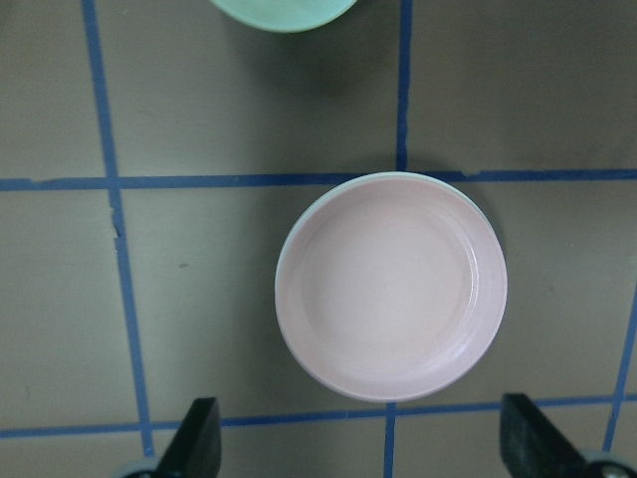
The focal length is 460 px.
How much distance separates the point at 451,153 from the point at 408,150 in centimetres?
3.8

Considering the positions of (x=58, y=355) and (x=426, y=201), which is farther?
(x=58, y=355)

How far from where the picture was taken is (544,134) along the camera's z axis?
1.331 ft

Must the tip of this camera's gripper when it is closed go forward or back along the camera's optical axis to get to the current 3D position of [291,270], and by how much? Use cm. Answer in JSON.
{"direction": "forward", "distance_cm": 23.7}

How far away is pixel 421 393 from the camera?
418 mm

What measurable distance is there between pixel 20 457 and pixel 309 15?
1.571 feet

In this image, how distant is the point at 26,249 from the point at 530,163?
44.2 cm

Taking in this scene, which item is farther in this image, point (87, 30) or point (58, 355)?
point (58, 355)

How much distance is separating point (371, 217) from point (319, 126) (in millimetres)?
89

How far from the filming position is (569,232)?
433mm

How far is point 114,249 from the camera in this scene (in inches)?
15.61

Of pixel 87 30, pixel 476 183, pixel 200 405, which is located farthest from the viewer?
pixel 476 183

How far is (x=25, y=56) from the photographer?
0.351m

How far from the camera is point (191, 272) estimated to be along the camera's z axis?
1.341 ft

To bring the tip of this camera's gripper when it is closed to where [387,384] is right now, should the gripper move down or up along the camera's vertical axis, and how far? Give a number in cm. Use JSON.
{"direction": "down", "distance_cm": 7.5}

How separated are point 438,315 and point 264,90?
0.834ft

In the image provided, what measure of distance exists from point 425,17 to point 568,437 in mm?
452

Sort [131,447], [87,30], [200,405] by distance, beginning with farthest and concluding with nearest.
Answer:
1. [131,447]
2. [87,30]
3. [200,405]

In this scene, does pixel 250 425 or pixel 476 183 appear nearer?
pixel 476 183

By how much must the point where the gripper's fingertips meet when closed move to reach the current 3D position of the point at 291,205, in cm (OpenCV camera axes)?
(-3.9, -8.8, 24.1)

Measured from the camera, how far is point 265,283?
0.418 metres

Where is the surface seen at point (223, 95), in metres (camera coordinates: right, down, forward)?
(-0.079, -0.118, 0.372)

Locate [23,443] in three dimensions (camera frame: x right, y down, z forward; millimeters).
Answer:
(-284, 194, 438)

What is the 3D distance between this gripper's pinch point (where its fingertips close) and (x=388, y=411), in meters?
0.333

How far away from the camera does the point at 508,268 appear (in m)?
0.437

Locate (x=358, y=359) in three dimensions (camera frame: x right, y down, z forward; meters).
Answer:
(0.035, 0.112, 0.432)

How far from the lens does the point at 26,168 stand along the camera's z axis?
1.222 ft
